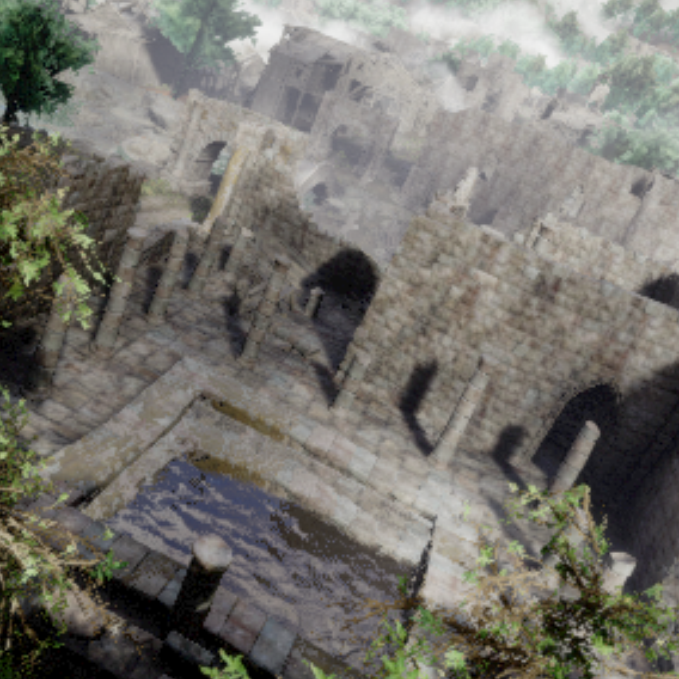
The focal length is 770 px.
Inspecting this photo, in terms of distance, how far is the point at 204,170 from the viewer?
4837 centimetres

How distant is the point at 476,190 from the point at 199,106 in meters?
35.1

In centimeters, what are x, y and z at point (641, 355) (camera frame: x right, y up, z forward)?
(943, -44, 2525)

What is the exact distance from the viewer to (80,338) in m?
22.6

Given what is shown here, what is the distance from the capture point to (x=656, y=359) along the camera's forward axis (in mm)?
25185

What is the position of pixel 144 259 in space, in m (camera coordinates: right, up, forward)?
(-7.72, 3.17, 29.42)

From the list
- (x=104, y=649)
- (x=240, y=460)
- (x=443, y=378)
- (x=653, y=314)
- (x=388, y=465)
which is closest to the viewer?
(x=104, y=649)

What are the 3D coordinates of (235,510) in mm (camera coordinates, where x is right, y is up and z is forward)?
(-2625, -4214, 19010)

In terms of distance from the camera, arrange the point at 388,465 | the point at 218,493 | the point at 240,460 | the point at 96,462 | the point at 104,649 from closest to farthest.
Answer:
the point at 104,649 → the point at 96,462 → the point at 218,493 → the point at 240,460 → the point at 388,465

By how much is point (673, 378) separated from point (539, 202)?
4921 centimetres

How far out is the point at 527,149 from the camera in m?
71.0

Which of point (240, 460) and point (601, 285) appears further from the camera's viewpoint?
point (601, 285)

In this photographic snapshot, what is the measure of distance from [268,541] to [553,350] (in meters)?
12.2

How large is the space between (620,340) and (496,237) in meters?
5.06

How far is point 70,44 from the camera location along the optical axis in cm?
4054

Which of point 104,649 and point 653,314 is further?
point 653,314

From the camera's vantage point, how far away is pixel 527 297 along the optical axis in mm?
25525

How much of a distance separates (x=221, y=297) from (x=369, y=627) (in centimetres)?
1613

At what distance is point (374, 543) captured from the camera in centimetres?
2012

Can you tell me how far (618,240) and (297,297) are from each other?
151 feet

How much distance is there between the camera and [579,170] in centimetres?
7005

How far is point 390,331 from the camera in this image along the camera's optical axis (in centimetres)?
2650

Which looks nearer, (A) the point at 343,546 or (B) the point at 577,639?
(B) the point at 577,639
